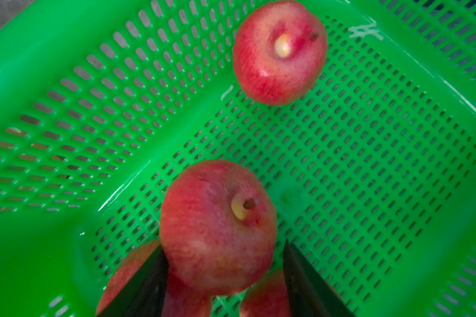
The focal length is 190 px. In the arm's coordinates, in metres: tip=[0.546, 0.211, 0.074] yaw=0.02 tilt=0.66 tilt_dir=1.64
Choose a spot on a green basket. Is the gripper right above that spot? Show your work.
Green basket: at (339, 149)
Spot straight below the gripper: (227, 254)
Error right in the image ≈ 0.088 m
Error up in the image ≈ 0.058 m
Image right, in the arm's axes = (cos(yaw), sin(yaw)) = (cos(0.02), sin(0.02)) = (1.000, 0.020)
Image up, in the arm's axes = (-sin(yaw), cos(yaw)) = (-0.020, 1.000)
Move = error right * image right + error up * image up = 0.088 * (1.000, 0.020) + 0.058 * (-0.020, 1.000) = (0.087, 0.060) m
Goal = tip + move = (0.546, 0.211) + (0.087, 0.060) = (0.633, 0.271) m
Length of the move = sqrt(0.087^2 + 0.060^2) = 0.106 m
Lined up (within 0.02 m)? 0.106 >= 0.02, so no
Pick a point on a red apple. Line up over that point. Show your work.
Red apple: at (280, 45)
Spot straight below the gripper: (227, 254)
Error right in the image ≈ 0.031 m
Error up in the image ≈ 0.107 m
Image right, in the arm's axes = (cos(yaw), sin(yaw)) = (cos(0.02), sin(0.02)) = (1.000, 0.020)
Image up, in the arm's axes = (-sin(yaw), cos(yaw)) = (-0.020, 1.000)
Move = error right * image right + error up * image up = 0.031 * (1.000, 0.020) + 0.107 * (-0.020, 1.000) = (0.029, 0.108) m
Goal = tip + move = (0.546, 0.211) + (0.029, 0.108) = (0.575, 0.319) m
Length of the move = sqrt(0.029^2 + 0.108^2) = 0.112 m
Lined up before moving (within 0.02 m)? 0.112 >= 0.02, so no
